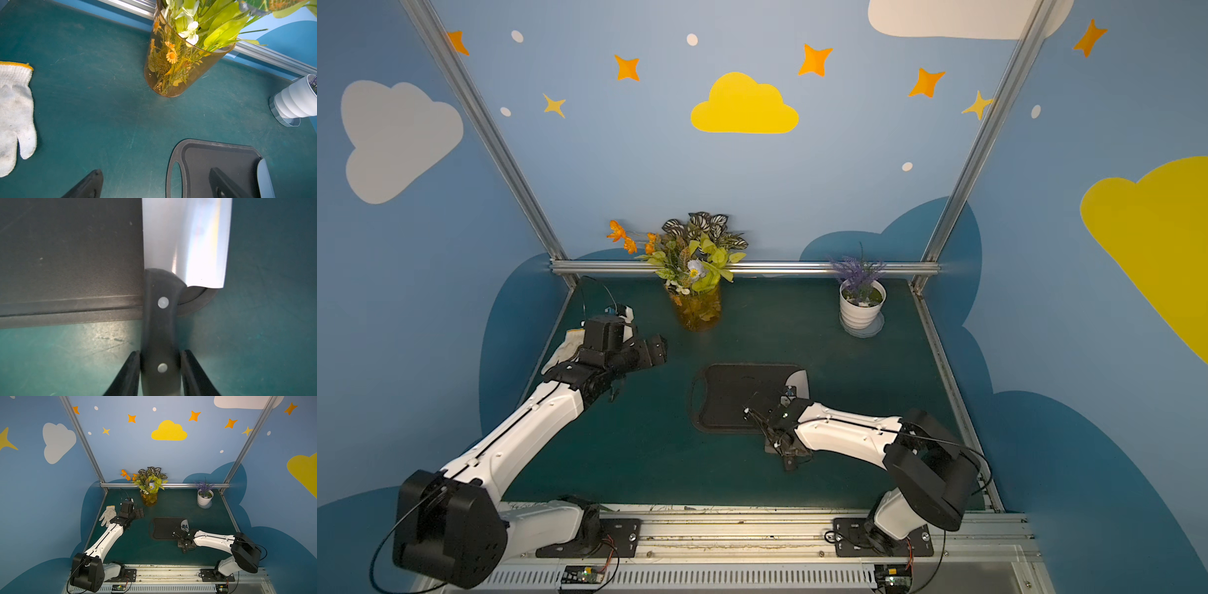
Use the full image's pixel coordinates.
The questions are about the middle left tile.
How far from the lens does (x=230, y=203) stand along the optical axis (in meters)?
0.088

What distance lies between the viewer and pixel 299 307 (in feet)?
0.384

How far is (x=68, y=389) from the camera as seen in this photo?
0.118 meters

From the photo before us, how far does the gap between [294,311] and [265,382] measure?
0.073m

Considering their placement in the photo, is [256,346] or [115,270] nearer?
[115,270]

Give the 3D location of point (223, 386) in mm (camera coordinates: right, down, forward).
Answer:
(67, 86, 126)

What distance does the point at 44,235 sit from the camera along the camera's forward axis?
0.304 ft

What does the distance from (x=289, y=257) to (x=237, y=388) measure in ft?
0.418

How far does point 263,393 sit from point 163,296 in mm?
150

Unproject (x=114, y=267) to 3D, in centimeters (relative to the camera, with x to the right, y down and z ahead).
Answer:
(-3.6, -2.3, 10.0)

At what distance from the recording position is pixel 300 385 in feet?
0.432

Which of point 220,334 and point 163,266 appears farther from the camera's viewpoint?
point 220,334

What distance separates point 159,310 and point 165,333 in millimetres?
16

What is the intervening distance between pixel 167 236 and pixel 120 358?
4.25 inches

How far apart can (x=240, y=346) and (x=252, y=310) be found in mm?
34

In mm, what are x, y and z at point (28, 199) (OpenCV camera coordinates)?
(-98, -69, 88)

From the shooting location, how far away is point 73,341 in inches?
4.32

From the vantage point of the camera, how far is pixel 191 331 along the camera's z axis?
4.51 inches

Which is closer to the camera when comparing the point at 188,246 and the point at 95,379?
the point at 188,246

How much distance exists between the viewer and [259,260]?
0.351ft

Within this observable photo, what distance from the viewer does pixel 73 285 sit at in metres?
0.100
